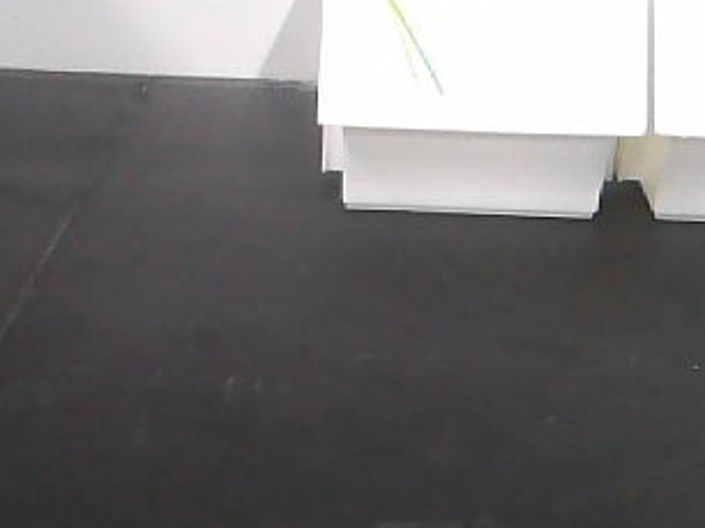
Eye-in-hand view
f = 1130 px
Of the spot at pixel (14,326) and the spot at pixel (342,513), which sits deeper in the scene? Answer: the spot at pixel (14,326)
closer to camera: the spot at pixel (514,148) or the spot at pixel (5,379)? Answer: the spot at pixel (5,379)
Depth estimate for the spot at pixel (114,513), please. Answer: 36 cm
